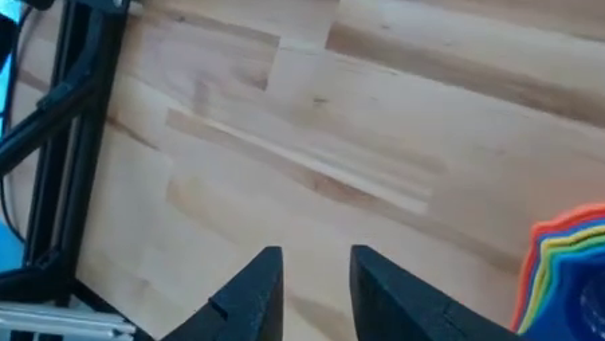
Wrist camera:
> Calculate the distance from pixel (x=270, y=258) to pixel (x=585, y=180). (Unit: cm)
About 23.8 cm
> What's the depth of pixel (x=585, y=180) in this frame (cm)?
About 25.9 cm
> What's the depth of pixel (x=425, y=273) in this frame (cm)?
About 30.3 cm
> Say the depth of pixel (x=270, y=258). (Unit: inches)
About 3.7 in
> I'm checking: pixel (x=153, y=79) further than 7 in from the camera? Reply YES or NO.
YES
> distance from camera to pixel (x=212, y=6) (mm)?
About 380 mm
